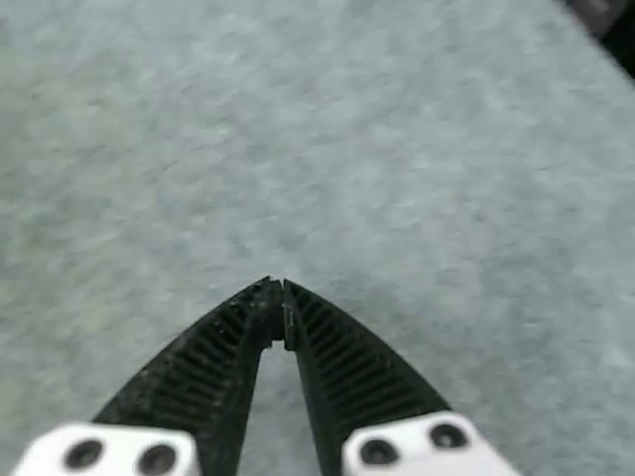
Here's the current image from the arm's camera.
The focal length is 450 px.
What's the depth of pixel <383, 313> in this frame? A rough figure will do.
7 inches

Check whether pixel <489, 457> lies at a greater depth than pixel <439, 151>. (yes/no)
no

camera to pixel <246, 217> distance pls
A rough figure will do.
7 inches

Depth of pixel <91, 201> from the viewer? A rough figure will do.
6 inches

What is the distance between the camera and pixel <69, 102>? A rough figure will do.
6 inches

